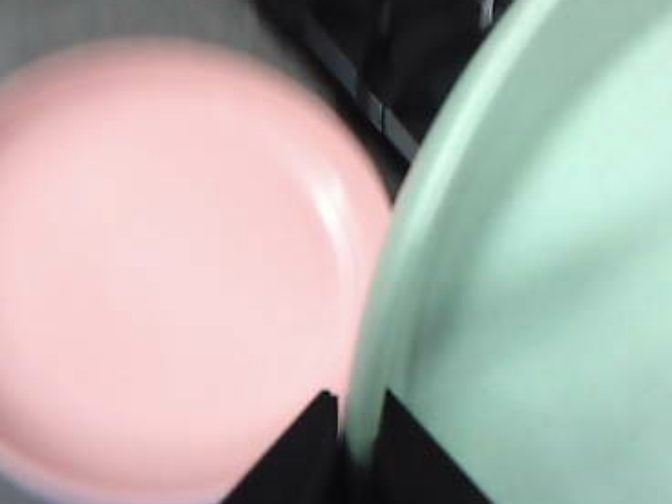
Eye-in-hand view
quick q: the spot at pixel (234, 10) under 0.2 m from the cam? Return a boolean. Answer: false
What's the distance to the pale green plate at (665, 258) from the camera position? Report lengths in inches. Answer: 6.7 in
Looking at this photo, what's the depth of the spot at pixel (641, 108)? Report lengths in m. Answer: 0.155 m
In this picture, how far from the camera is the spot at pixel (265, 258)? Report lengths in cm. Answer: 38.9 cm
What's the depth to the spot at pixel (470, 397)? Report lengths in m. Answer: 0.150 m
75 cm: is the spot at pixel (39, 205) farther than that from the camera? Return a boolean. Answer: false
